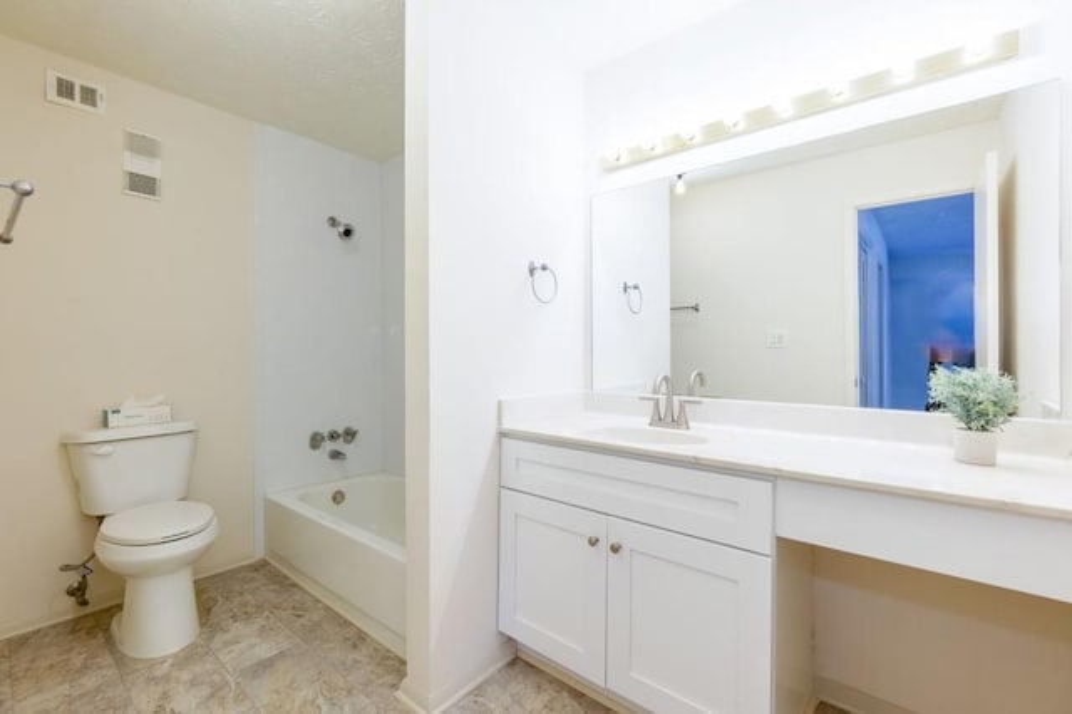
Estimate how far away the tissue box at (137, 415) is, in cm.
213.3
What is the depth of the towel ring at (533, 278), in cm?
188.0
